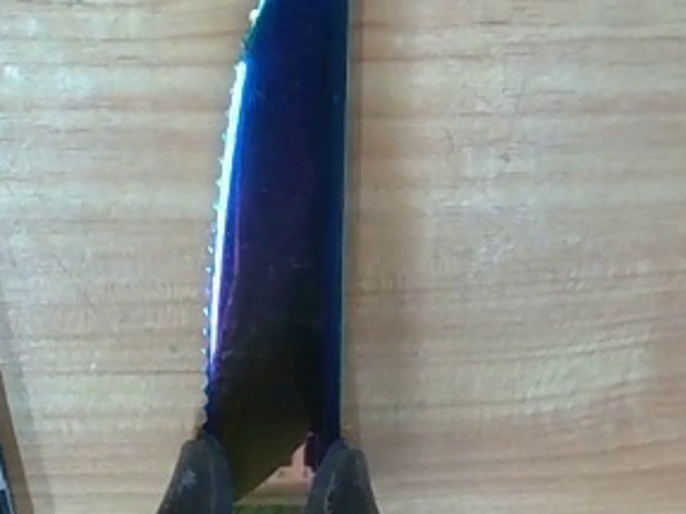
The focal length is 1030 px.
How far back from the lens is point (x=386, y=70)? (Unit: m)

Approximately 0.126 metres

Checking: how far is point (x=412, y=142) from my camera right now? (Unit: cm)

Approximately 13.0 centimetres

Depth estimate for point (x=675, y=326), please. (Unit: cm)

Approximately 14.2 centimetres

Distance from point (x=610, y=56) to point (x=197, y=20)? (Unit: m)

Approximately 0.050 metres

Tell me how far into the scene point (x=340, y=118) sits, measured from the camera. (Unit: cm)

Approximately 12.6 centimetres

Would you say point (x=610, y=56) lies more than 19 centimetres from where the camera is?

Nope

